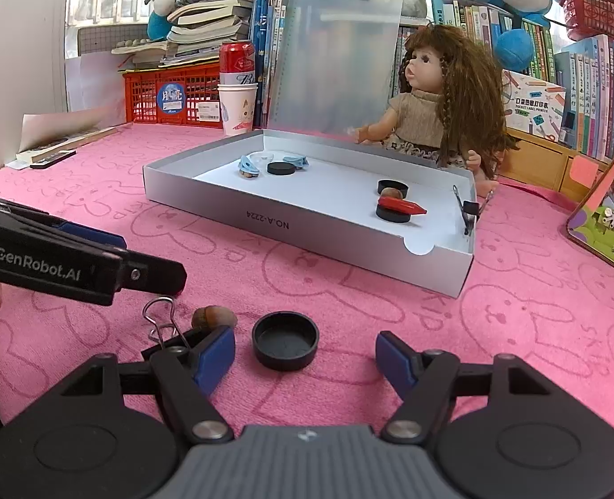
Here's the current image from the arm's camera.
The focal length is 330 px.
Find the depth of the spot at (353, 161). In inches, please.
About 16.8 in from the camera.

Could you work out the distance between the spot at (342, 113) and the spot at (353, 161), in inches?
My estimate is 7.3 in.

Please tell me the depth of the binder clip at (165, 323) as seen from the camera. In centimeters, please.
It's about 17.4 cm away.

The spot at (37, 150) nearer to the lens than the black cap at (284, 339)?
no

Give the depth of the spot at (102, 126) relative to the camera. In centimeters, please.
Depth: 66.5 cm.

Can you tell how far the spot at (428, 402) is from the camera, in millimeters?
It's roughly 66 mm from the lens.

